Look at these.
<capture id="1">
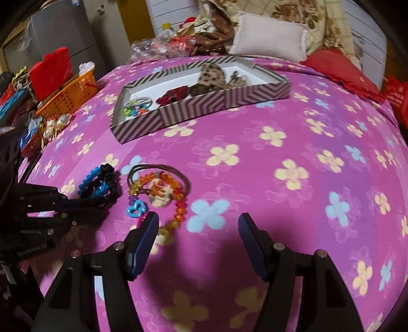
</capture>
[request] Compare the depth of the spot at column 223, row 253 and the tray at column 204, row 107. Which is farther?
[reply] the tray at column 204, row 107
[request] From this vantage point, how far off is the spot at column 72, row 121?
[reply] around 38.5 cm
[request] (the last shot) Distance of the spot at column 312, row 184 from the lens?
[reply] around 13.6 cm
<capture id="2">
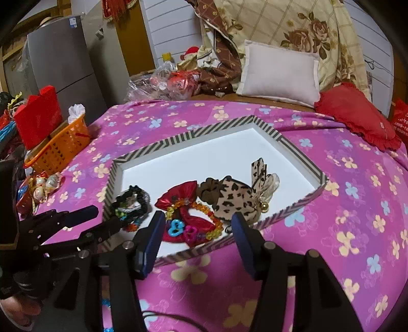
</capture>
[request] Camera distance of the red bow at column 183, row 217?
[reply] around 19.7 cm
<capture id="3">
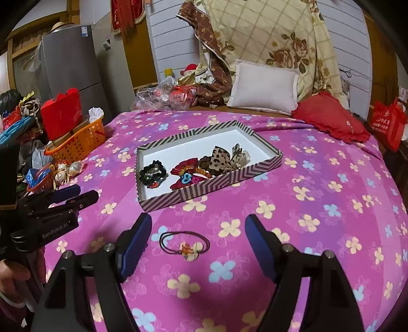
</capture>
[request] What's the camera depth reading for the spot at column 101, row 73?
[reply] around 130.8 cm
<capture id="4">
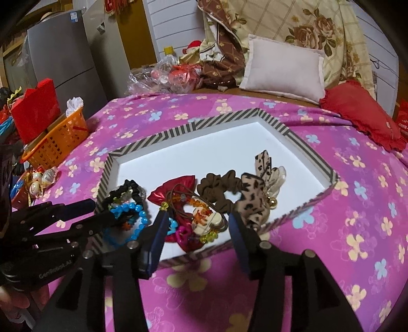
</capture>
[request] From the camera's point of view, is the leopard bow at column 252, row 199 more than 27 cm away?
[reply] nope
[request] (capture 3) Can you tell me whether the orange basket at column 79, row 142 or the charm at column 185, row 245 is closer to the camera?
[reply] the charm
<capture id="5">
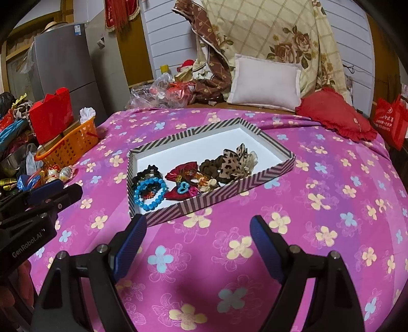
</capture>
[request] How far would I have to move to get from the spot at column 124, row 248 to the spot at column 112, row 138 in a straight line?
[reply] around 60.5 cm
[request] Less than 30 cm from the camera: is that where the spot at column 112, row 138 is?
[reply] nope
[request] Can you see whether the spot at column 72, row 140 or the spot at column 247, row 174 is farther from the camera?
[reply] the spot at column 72, row 140
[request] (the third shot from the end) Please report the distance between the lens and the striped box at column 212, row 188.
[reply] around 30.6 cm
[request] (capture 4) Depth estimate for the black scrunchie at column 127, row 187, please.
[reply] around 21.5 cm
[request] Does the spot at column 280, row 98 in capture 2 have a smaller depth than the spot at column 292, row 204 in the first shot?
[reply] nope
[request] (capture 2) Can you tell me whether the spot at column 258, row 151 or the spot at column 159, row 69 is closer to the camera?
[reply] the spot at column 258, row 151
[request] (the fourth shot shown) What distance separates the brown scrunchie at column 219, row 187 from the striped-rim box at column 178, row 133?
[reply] around 14.9 cm
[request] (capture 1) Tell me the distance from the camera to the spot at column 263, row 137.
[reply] around 18.8 cm
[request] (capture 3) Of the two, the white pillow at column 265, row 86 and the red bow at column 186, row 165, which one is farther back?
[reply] the white pillow
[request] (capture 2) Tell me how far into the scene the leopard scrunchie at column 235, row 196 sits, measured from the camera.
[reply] around 15.7 cm
